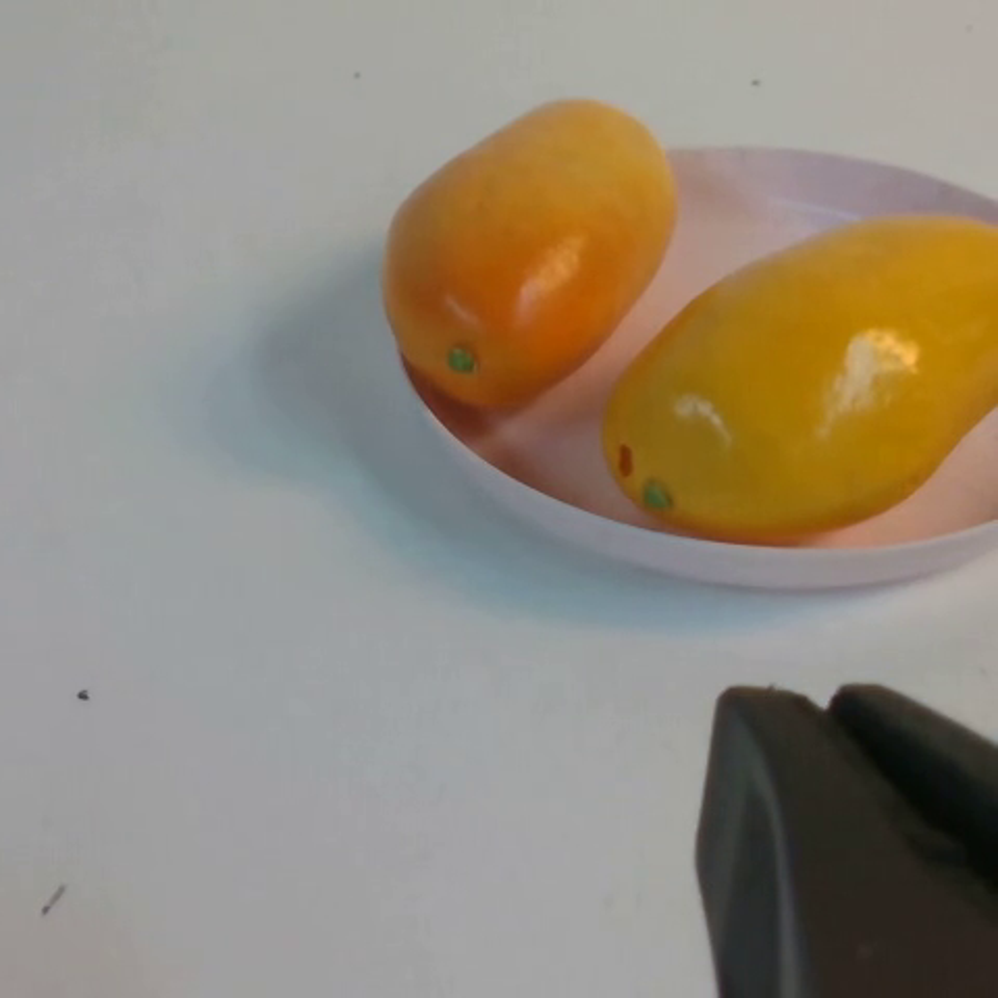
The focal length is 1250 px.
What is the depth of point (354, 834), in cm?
24.9
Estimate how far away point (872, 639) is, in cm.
27.1
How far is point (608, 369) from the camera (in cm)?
34.9
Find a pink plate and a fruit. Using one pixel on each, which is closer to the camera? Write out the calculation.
Pink plate: at (751, 202), depth: about 39.7 cm
Fruit: at (529, 244), depth: about 30.1 cm
Comparison: 30.1 < 39.7
Closer to the camera: fruit
